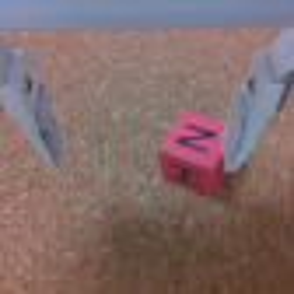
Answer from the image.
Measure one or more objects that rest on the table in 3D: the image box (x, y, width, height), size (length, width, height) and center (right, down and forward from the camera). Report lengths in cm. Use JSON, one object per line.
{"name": "pink letter cube", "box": [158, 112, 66, 84], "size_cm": [3.7, 3.5, 3.5], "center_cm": [3.2, 0.5, 23.1]}

